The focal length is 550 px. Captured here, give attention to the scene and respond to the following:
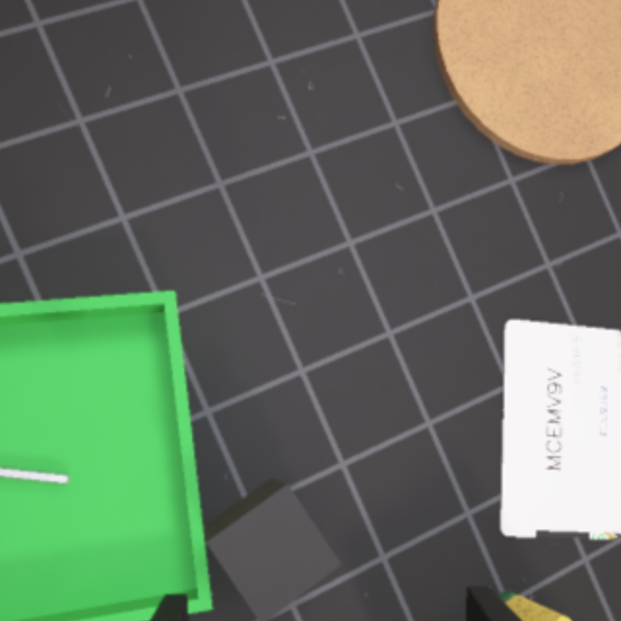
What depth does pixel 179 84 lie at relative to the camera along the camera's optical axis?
0.221 metres

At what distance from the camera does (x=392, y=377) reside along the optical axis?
0.214 m

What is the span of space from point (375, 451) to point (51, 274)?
0.134m

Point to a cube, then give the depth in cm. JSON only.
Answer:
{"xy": [270, 548], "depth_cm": 16.0}

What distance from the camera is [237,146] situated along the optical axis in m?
0.221

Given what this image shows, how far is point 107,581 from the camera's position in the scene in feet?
0.559

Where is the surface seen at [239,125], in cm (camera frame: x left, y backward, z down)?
(2.8, -22.3, -6.9)

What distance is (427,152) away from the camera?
0.240 metres

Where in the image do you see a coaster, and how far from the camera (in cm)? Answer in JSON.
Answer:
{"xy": [546, 43], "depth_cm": 26.0}

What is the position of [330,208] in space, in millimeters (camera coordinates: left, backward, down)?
(-7, -224, -38)

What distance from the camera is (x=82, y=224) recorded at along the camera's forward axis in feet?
0.656

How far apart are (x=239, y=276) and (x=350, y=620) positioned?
0.134 metres

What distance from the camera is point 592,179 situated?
0.256 metres

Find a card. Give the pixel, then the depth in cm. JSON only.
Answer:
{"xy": [561, 431], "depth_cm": 22.5}

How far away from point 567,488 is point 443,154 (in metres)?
0.144

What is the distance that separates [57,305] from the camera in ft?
0.578
